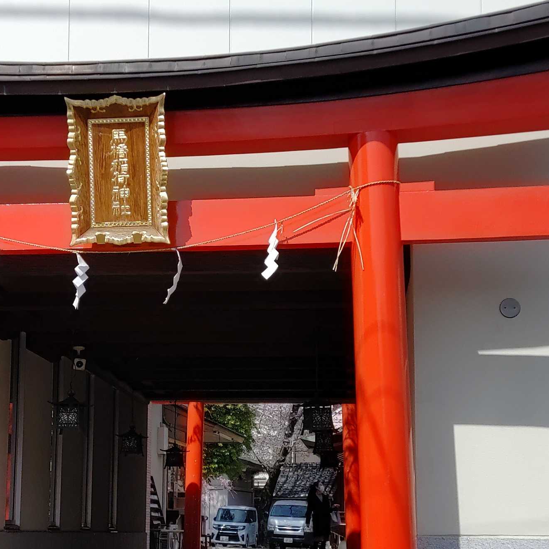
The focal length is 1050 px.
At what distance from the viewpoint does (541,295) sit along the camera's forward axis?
6.96m

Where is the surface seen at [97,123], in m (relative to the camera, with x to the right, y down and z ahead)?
(-1.11, -0.94, 6.60)

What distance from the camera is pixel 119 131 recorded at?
6.60m

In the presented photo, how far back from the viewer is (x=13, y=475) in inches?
362

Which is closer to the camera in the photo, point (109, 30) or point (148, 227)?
point (148, 227)

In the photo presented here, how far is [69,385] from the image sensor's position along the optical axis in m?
11.3

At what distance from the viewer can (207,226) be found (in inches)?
261

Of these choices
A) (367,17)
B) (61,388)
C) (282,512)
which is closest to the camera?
(367,17)

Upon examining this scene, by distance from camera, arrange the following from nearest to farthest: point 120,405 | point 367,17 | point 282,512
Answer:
point 367,17 < point 120,405 < point 282,512

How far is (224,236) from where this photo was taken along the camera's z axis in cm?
660

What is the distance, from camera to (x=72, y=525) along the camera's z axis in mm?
11581

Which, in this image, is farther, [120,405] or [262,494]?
[262,494]

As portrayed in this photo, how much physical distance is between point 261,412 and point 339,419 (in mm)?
30874

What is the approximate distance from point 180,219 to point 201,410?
1476cm

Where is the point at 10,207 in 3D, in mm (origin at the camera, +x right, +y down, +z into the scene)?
(-1696, -427, 6717)

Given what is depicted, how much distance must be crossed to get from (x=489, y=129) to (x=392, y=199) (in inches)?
30.7

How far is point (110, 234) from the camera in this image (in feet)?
21.5

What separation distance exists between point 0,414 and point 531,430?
4.93 metres

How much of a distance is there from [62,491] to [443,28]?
272 inches

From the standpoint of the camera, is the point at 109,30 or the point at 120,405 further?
the point at 120,405

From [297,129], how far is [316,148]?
183 mm

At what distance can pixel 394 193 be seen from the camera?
6.43 metres

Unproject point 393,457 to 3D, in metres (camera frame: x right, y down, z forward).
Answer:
(0.68, 1.05, 5.97)
